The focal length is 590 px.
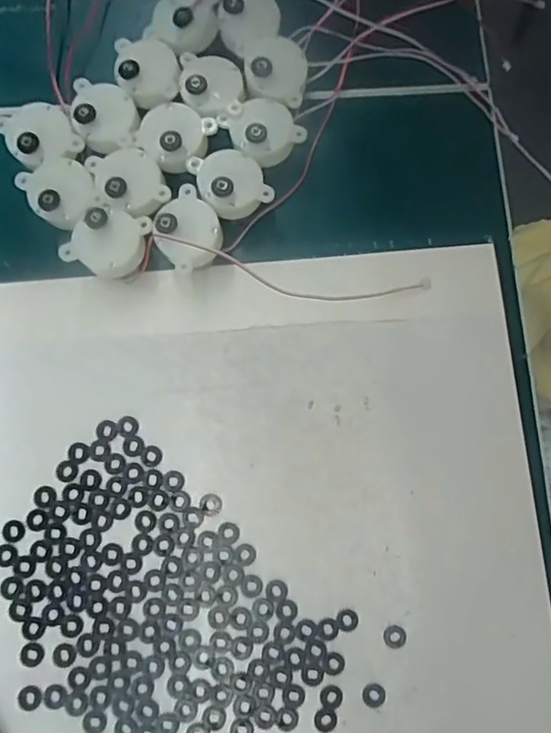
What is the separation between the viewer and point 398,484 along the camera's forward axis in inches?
11.29

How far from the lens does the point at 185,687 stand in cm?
27.3

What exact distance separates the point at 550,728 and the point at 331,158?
309 mm

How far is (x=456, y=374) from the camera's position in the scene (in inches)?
11.64

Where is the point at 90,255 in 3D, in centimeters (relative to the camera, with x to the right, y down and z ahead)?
(-8.8, -5.3, 29.4)

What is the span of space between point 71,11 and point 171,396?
0.738ft

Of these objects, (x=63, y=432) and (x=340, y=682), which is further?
(x=63, y=432)

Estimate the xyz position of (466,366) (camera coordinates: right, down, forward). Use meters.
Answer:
(0.099, 0.000, 0.296)

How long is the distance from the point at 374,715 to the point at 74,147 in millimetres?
310

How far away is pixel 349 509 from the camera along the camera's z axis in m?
0.29

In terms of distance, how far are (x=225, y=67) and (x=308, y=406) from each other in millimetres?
180

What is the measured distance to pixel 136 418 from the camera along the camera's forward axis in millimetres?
301

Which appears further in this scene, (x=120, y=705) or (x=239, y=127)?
(x=239, y=127)

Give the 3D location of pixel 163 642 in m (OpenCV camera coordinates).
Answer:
(-0.052, 0.131, 0.279)

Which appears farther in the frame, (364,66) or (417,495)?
(364,66)

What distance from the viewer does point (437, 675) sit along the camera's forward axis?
0.27 m

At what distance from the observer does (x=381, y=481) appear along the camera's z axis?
28.8 centimetres

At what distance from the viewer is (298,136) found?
0.30 metres

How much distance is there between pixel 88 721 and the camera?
27.2 centimetres

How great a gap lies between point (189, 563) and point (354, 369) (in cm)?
12.5

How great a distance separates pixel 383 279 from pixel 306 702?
0.21m
